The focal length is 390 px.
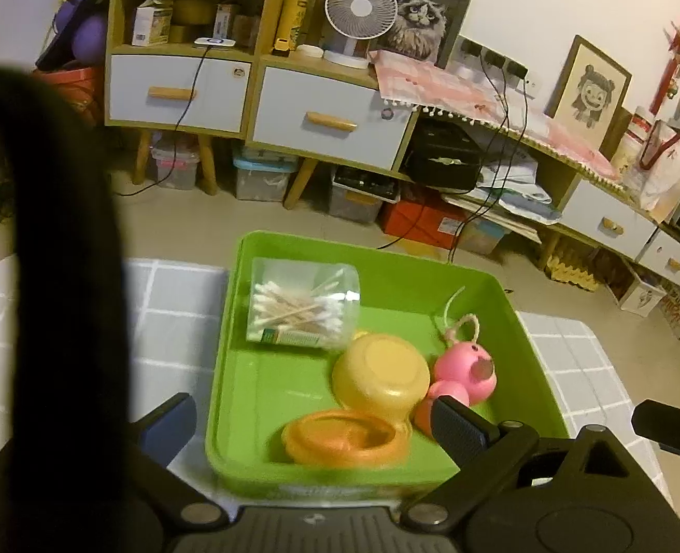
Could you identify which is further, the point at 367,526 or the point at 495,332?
the point at 495,332

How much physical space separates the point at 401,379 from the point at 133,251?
2.444 ft

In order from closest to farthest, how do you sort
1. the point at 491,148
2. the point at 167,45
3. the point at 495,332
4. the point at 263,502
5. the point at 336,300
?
the point at 263,502, the point at 336,300, the point at 495,332, the point at 167,45, the point at 491,148

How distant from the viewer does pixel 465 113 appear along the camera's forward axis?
0.849m

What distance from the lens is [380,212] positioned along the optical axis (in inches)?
44.00

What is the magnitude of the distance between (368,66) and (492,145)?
0.429 metres

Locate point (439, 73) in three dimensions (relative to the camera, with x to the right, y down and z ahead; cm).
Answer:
(28.0, -56.3, 94.2)

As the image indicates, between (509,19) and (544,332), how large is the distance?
1004 mm

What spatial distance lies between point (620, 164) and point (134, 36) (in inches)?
60.10

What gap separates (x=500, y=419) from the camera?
1.002 ft

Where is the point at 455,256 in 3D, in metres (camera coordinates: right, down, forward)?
(0.344, -0.064, 1.114)

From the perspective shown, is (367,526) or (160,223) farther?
(160,223)

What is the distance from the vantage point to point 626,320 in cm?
121.4

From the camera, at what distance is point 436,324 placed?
0.382m

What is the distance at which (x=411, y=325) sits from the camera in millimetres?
371

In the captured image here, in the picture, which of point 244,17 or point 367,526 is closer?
point 367,526

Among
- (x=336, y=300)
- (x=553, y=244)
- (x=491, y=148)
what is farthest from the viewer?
(x=553, y=244)

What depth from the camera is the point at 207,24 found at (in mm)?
806

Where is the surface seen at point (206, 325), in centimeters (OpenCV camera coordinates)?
(-11.1, 3.9, 30.6)

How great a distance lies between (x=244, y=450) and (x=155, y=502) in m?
0.196

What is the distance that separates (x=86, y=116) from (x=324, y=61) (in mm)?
640

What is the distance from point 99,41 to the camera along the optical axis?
2.250 feet

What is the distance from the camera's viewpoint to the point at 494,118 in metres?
0.870
